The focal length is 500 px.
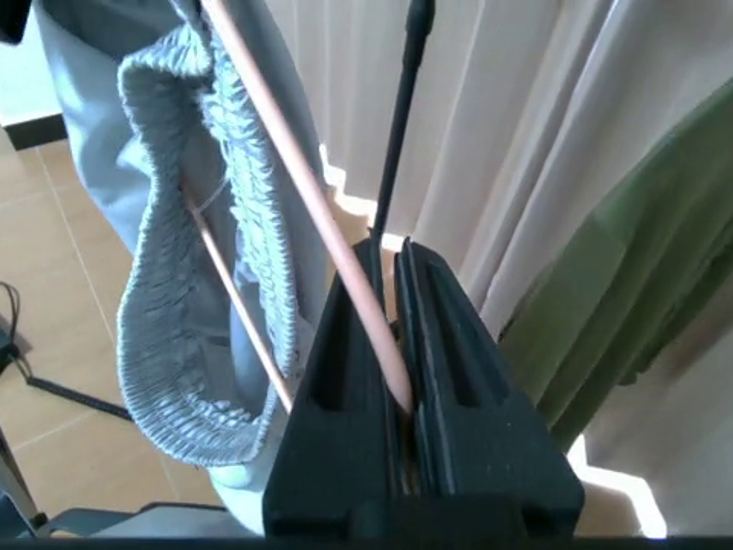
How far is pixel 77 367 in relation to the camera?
112.5 cm

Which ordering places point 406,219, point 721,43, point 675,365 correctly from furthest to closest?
point 406,219, point 675,365, point 721,43

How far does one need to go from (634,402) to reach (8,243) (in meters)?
1.589

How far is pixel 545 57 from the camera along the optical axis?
77.1cm

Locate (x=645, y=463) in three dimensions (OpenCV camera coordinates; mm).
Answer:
(546, 370, 975)

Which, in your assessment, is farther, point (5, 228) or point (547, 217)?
point (5, 228)

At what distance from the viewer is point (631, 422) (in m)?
0.956

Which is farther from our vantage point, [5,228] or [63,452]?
[5,228]

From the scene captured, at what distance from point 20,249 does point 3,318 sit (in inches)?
9.19

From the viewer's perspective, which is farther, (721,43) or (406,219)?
(406,219)

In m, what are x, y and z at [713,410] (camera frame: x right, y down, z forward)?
(0.564, 0.220, 0.810)

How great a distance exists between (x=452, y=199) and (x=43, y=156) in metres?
1.350

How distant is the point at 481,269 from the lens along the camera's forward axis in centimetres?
113.6

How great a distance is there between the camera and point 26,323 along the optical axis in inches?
46.80

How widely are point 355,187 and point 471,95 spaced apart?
0.496 m

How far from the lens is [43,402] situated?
3.479 ft

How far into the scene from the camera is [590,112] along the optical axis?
29.72 inches

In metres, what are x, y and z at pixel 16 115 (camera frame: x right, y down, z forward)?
(-1.140, -0.519, 1.562)

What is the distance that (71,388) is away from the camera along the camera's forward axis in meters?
1.089

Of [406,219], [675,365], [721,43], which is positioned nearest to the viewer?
[721,43]

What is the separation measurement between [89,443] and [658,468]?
1147 mm

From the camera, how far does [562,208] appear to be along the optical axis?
0.881 metres

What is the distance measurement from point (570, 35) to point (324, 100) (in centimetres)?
66.8
